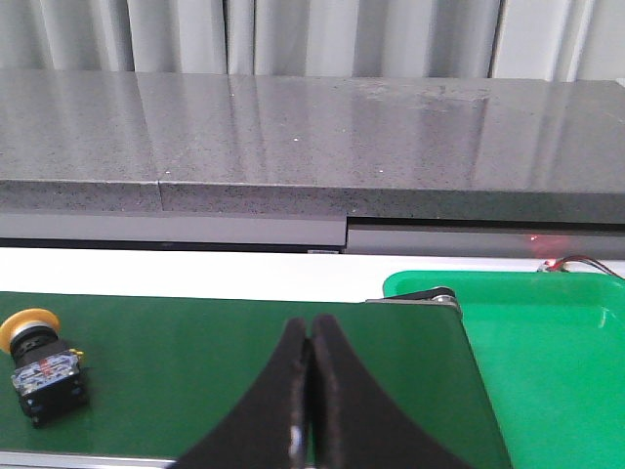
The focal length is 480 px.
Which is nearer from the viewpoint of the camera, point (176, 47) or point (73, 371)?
point (73, 371)

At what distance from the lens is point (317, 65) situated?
1127 millimetres

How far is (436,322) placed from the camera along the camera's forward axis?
381mm

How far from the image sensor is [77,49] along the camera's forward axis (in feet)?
3.697

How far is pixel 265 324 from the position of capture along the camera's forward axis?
1.241 feet

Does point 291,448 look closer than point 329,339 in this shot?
Yes

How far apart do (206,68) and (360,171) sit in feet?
2.171

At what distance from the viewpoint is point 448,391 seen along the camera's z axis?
32.2 centimetres

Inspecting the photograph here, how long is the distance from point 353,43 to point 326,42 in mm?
65

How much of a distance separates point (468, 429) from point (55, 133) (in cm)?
67.7

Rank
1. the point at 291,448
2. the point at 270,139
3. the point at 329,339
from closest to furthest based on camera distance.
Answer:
the point at 291,448 → the point at 329,339 → the point at 270,139

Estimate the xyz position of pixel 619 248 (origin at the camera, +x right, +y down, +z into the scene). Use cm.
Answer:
(38.0, 3.1, 59.5)

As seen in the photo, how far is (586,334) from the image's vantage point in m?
0.480

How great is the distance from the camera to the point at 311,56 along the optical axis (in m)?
1.126

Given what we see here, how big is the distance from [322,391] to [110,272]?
0.535 metres

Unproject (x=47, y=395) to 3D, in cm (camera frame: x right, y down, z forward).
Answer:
(-15.5, 10.2, 28.7)

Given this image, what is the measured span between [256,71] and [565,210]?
2.518 ft

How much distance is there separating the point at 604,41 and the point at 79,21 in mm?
1165

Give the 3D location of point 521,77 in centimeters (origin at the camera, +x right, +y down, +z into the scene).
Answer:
(48.3, -33.0, 110.1)

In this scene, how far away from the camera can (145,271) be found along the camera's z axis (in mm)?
567

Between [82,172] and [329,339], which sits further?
[82,172]

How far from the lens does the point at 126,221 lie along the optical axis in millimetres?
595

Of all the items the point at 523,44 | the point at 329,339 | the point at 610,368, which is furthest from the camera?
the point at 523,44
